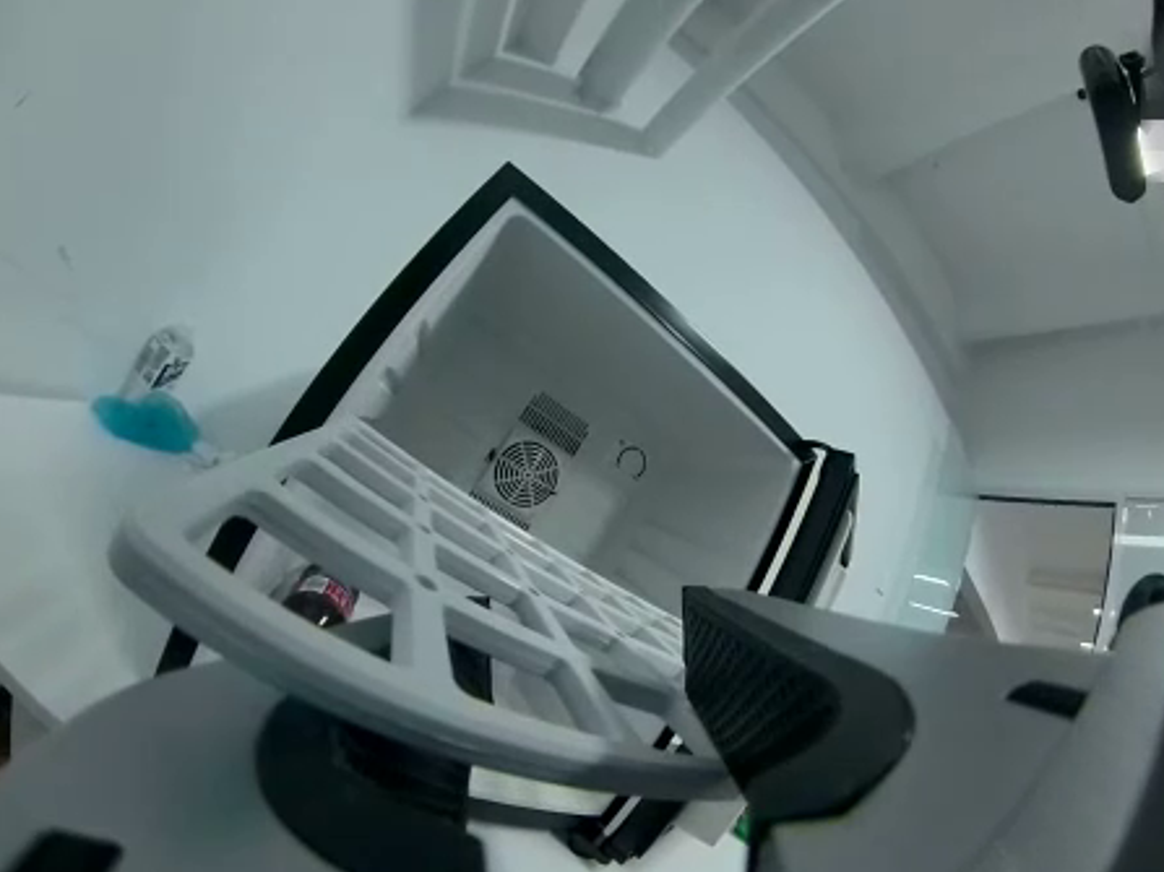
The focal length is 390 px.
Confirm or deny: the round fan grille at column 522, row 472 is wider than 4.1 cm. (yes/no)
Yes

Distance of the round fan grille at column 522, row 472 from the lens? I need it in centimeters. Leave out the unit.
47

